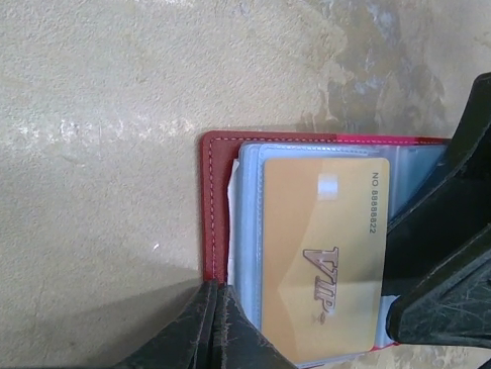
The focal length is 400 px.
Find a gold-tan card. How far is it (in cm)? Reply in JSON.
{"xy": [325, 204], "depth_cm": 15.3}
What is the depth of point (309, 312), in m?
0.160
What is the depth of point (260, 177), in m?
0.145
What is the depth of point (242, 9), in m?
0.149
